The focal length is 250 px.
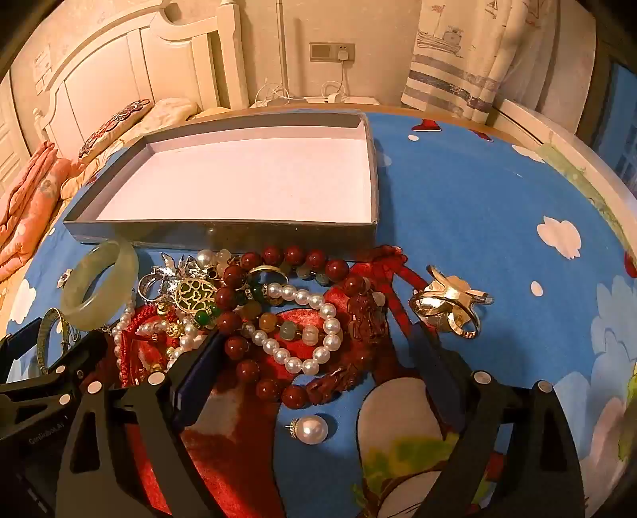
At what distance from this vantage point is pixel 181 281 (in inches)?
4.70

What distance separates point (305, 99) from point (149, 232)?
2.962 ft

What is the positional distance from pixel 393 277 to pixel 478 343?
0.06 metres

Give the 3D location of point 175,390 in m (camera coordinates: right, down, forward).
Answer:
(-0.048, 0.042, 0.063)

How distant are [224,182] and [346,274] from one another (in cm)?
14.5

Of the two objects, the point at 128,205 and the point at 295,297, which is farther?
the point at 128,205

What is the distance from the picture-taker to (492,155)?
9.72 inches

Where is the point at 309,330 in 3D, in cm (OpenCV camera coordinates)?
(-0.5, 3.1, 11.2)

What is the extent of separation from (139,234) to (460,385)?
20.2cm

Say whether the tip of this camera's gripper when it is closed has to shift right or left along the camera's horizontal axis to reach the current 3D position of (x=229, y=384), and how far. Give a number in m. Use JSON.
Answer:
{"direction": "left", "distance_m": 0.044}

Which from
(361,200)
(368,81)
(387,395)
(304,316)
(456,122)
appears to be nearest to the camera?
(387,395)

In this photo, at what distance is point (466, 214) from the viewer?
0.17m

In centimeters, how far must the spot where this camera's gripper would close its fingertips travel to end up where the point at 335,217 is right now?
7.8

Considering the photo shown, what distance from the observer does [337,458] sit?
8.1cm

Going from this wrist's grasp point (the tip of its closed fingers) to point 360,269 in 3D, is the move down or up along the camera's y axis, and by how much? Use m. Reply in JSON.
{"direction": "up", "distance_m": 0.033}

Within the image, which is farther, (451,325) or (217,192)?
(217,192)

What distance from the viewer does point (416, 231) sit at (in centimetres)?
16.0

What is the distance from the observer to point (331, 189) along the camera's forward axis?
184 mm

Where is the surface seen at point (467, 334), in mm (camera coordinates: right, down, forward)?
(79, 38, 111)

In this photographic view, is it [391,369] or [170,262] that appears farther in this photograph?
[170,262]

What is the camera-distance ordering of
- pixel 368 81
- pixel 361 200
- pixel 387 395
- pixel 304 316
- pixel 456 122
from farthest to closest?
pixel 368 81, pixel 456 122, pixel 361 200, pixel 304 316, pixel 387 395

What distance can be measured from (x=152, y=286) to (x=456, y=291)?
18.5 centimetres

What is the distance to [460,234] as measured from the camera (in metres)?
0.16

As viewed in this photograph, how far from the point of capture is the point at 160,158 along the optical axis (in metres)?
0.24

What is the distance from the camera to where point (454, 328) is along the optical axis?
11.2 cm

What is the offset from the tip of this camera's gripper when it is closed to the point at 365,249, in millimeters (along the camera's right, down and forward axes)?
(24, -44, 8)
